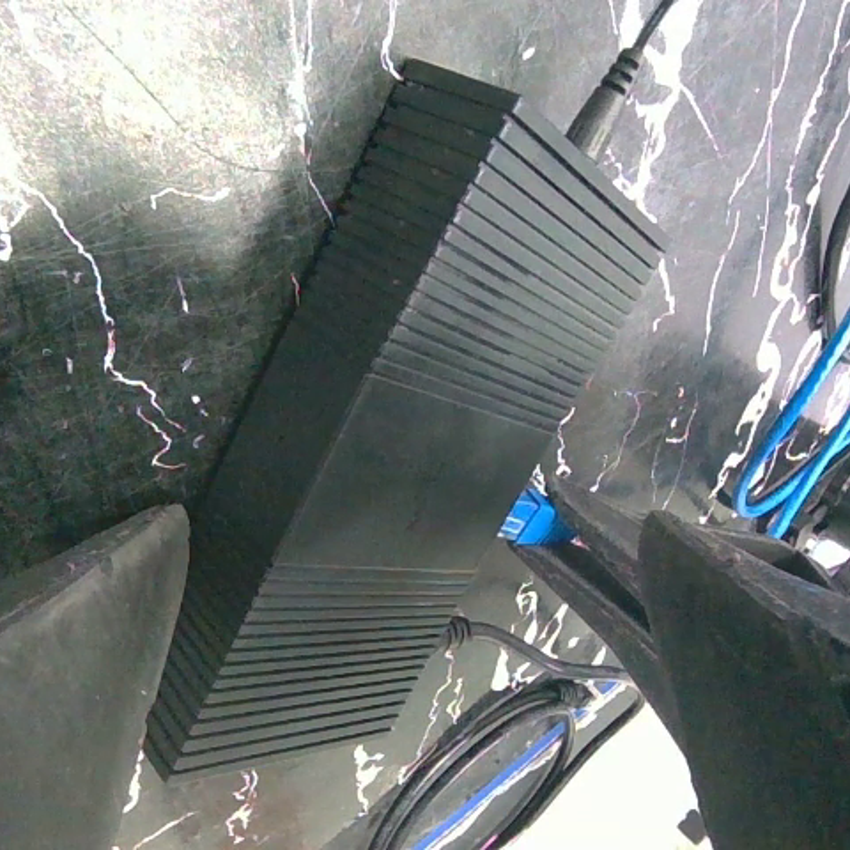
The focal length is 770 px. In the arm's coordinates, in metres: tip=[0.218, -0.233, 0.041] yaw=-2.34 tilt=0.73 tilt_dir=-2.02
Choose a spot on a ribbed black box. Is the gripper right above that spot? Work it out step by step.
Ribbed black box: pixel (489, 252)
Spot straight below the gripper: (404, 519)
Offset right in the picture ~ 0.022 m
Offset up in the picture ~ 0.049 m
Picture right, in the arm's axes = (cos(yaw), sin(yaw)) = (cos(-2.34), sin(-2.34)) = (-0.696, -0.718)
Picture up, in the arm's axes = (-sin(yaw), cos(yaw)) = (0.718, -0.696)
Move = offset right * picture right + offset up * picture up = 0.022 * (-0.696, -0.718) + 0.049 * (0.718, -0.696) = (0.020, -0.050) m
Target = tip + move = (0.218, -0.233) + (0.020, -0.050) = (0.238, -0.283) m
Distance to move = sqrt(0.020**2 + (-0.050)**2) = 0.054 m
Lined up (within 0.02 m)? 0.054 >= 0.02, so no
